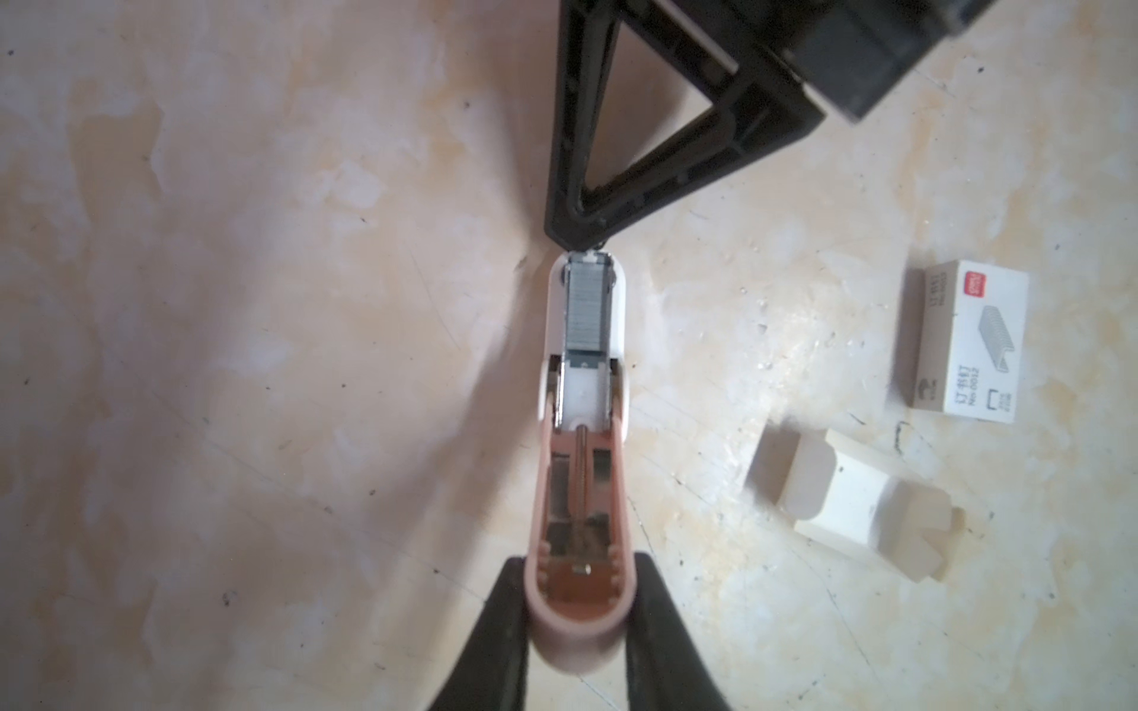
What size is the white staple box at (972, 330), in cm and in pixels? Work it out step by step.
Actual size ~ 5.5 cm
Opposite edges: (963, 418), (979, 263)
Apparent size = sqrt((979 - 963)**2 + (418 - 263)**2) = 156 px
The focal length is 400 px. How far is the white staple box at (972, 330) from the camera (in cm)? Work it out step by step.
Distance from the camera = focal length * actual size / apparent size = 400 * 5.5 / 156 = 14.1 cm
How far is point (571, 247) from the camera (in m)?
0.139
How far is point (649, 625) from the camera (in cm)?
7.1
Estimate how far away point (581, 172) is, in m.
0.121
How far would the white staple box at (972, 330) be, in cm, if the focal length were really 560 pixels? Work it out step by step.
Distance from the camera = focal length * actual size / apparent size = 560 * 5.5 / 156 = 19.7 cm
